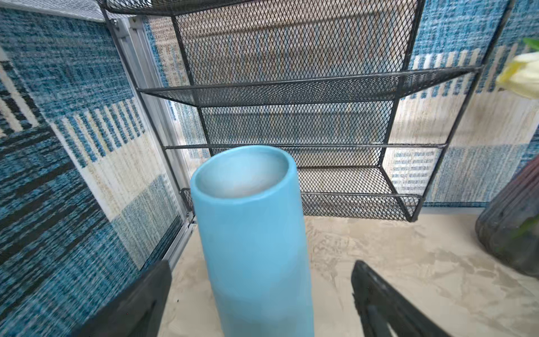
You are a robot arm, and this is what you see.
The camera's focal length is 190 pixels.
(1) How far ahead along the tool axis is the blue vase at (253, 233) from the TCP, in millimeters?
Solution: 16 millimeters
